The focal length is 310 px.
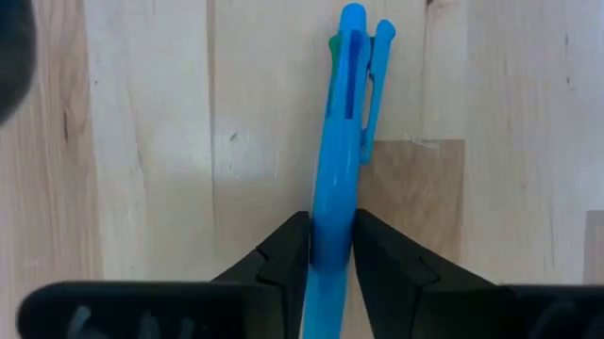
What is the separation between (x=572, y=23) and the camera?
0.311 feet

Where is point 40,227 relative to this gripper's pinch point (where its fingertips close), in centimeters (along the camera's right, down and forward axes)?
(-10.7, 0.1, 0.1)

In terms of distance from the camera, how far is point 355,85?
87 millimetres

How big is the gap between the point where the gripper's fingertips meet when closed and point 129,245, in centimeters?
7.4

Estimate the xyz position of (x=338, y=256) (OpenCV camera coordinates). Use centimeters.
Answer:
(1.0, 2.5, 9.1)

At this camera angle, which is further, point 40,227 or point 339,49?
point 40,227

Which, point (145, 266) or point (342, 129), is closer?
point (342, 129)

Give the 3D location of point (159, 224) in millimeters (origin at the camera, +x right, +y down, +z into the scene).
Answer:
(-52, 19, 109)

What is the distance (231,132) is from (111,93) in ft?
0.14

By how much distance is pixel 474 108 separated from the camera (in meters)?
0.10

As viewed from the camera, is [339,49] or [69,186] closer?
[339,49]

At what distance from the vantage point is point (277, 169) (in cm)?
10.4

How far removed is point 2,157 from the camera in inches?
4.26

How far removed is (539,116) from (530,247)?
44mm

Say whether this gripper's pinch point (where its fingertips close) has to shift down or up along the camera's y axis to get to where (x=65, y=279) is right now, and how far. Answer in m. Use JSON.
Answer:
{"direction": "down", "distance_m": 0.021}

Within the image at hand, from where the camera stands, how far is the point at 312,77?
0.329 ft

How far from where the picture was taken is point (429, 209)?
10.4cm

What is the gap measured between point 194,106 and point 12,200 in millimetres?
76

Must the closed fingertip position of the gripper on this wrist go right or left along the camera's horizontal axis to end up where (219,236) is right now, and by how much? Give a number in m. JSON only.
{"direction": "left", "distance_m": 0.040}

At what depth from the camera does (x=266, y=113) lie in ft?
0.34

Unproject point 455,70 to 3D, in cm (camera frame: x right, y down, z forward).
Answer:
(4.9, -3.3, 9.8)

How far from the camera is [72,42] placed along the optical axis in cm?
10.2

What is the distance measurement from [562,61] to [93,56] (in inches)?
6.07

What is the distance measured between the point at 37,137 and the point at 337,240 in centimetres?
11.0

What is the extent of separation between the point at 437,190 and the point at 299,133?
50mm
